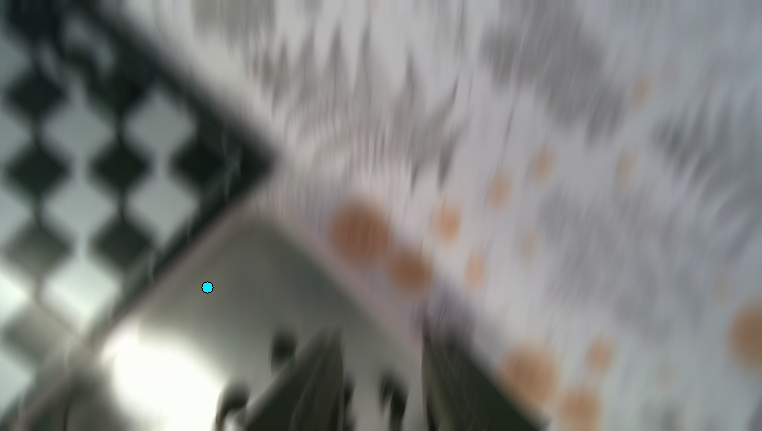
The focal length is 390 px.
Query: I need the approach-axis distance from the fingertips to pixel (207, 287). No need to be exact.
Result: Approximately 12cm.
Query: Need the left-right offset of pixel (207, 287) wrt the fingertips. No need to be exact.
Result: Left 11cm.
